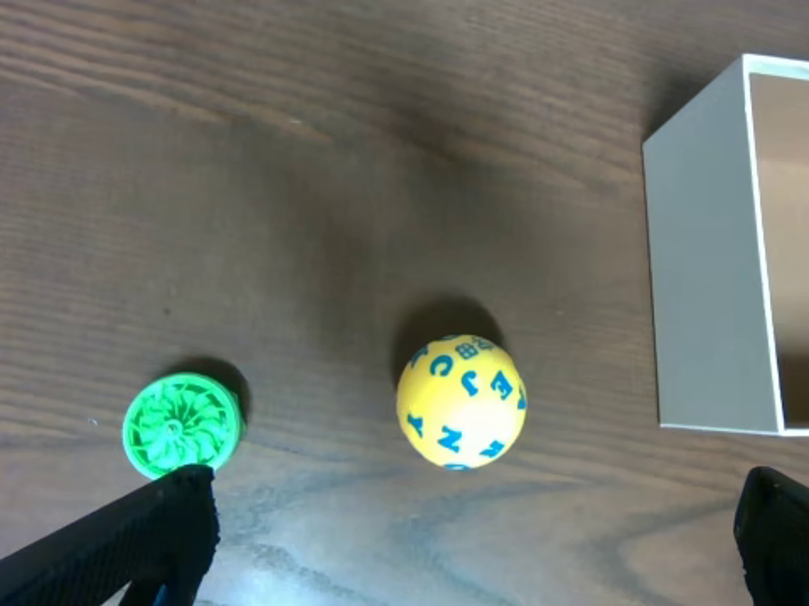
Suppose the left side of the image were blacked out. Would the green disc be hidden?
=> Yes.
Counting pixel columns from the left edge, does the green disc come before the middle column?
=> Yes.
